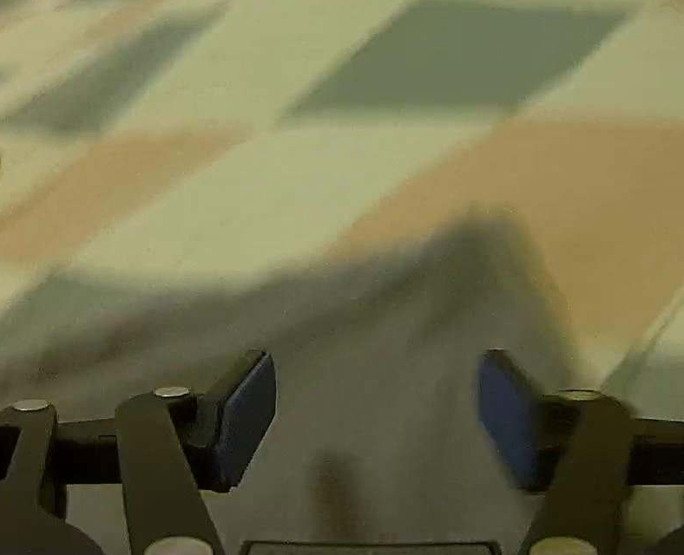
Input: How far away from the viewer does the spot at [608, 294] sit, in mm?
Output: ~225mm
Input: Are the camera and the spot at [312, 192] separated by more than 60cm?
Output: No
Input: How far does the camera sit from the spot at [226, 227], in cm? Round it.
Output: ~30cm
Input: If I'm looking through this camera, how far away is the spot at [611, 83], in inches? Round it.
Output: ~12in
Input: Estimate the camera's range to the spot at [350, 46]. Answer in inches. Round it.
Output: ~14in
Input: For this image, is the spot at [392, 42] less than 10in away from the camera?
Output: No
